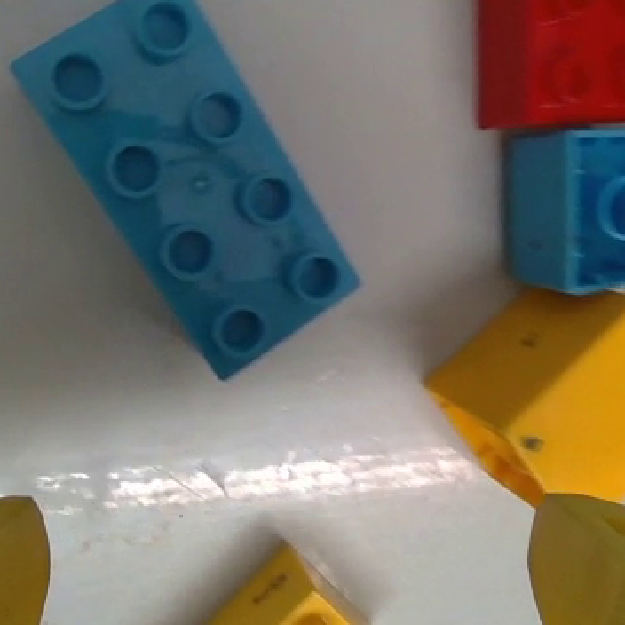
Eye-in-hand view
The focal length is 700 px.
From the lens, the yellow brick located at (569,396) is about 13 cm away.
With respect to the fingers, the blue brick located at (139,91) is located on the left.
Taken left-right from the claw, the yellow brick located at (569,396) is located 5 cm right.
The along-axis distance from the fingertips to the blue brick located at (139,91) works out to 4 cm.
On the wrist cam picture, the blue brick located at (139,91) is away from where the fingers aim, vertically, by 5 cm up.
